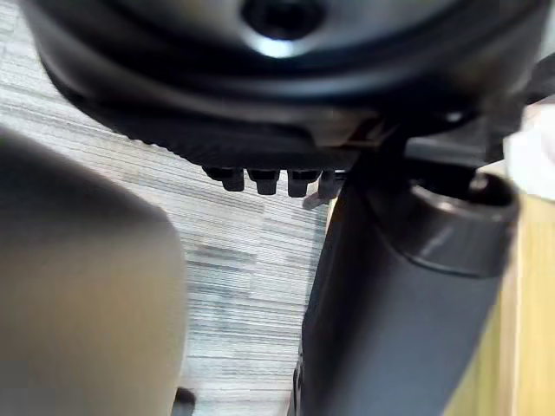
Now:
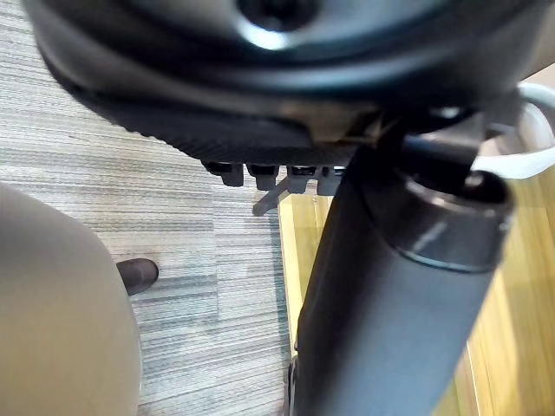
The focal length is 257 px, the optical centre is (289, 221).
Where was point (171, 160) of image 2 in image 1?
hidden
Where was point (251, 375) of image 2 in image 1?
[266, 359]
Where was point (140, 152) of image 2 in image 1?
hidden
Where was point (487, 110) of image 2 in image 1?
on the gripper
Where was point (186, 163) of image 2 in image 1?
hidden
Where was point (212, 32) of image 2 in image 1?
on the gripper
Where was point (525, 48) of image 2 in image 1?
on the gripper
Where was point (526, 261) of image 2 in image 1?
out of view
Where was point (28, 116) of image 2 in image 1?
hidden
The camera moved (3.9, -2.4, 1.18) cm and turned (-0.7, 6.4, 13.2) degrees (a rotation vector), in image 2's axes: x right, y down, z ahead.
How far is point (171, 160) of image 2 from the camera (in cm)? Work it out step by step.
Same point in image 1: hidden, so can't triangulate
Estimated depth ≈ 55.7 cm
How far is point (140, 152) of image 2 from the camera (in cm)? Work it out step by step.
Same point in image 1: hidden, so can't triangulate
Estimated depth ≈ 53.3 cm
